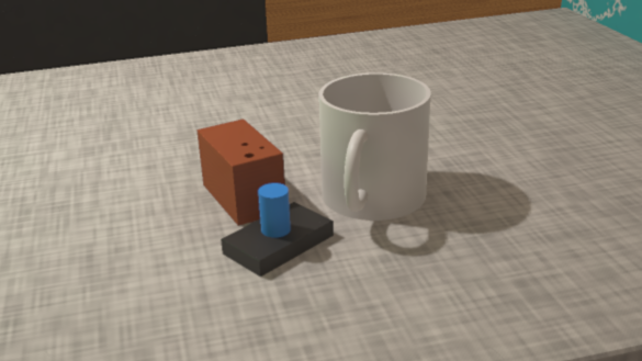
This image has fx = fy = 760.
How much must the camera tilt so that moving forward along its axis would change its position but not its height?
around 28°
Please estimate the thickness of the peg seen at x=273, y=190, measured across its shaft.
around 2.1 centimetres
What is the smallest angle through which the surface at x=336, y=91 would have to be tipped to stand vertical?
around 0°
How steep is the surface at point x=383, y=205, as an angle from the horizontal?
around 90°
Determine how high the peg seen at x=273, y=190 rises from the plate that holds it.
around 3.3 centimetres
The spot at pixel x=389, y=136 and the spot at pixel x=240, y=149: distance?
around 11.5 centimetres
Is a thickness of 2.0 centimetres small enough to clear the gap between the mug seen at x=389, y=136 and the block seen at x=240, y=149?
yes
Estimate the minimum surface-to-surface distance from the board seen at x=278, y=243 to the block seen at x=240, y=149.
around 0.9 centimetres
